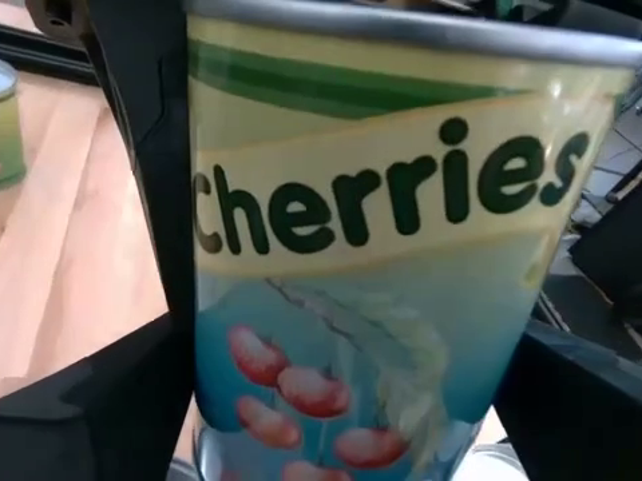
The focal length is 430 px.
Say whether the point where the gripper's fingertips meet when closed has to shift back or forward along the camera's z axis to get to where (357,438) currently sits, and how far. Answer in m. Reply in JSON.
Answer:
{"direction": "back", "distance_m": 0.035}

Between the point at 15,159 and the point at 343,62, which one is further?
the point at 15,159

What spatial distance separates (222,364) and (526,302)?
0.174ft

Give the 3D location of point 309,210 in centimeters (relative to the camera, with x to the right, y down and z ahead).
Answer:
(-0.2, -0.4, 6.1)

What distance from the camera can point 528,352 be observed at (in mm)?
86

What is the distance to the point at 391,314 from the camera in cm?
6.5

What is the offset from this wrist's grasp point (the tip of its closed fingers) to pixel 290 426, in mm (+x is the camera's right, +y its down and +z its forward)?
(-11, 13, -35)

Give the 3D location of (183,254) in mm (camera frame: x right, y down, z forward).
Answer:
(-27, 3, 83)

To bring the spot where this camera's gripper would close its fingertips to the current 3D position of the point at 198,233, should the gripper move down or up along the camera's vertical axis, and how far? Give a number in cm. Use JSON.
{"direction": "up", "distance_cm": 2.1}

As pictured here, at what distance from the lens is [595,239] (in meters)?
2.38

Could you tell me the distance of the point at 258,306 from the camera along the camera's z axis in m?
0.07

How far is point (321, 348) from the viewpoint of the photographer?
0.224 feet

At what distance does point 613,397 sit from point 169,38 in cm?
9.2

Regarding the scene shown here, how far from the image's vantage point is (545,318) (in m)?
0.53

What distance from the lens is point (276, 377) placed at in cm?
7.2

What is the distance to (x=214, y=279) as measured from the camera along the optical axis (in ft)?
0.24

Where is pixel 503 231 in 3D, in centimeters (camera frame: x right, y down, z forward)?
(2.6, -0.1, 6.3)

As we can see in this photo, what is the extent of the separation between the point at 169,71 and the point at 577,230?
3154 millimetres

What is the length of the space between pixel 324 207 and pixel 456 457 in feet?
0.19

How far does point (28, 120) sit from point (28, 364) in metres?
0.30

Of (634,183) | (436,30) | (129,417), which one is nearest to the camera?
(436,30)

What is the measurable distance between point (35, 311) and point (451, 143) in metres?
0.36

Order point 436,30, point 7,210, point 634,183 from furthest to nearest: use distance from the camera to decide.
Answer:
point 634,183, point 7,210, point 436,30

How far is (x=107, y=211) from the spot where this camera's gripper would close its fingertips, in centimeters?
37.4

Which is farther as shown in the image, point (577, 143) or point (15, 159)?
point (15, 159)

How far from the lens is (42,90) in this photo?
0.51 m
